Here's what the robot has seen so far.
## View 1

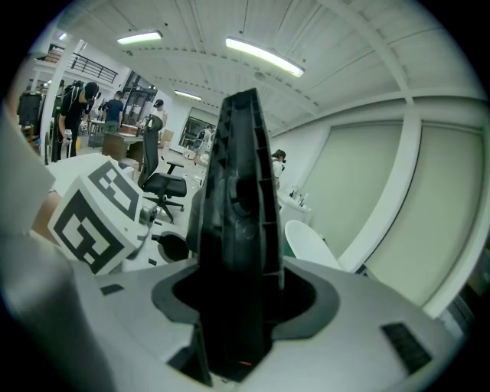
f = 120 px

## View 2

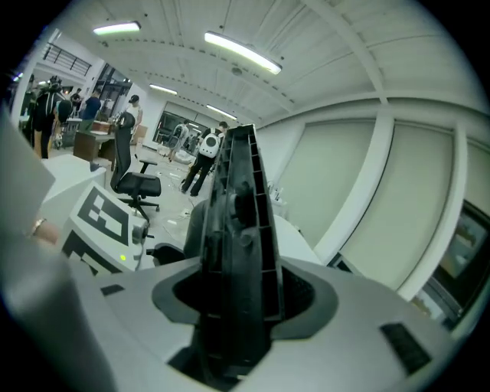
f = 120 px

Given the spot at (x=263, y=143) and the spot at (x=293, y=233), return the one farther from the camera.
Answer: The spot at (x=263, y=143).
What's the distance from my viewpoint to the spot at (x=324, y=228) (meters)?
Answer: About 1.30 m.
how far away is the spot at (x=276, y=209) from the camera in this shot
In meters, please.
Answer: About 1.85 m.
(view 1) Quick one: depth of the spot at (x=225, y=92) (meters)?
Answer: About 2.89 m.
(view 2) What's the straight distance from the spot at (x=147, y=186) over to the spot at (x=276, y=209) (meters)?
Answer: About 1.79 m.
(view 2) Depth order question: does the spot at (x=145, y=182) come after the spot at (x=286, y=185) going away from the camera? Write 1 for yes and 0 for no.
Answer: 0
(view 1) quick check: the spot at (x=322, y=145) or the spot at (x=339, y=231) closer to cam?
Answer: The spot at (x=339, y=231).
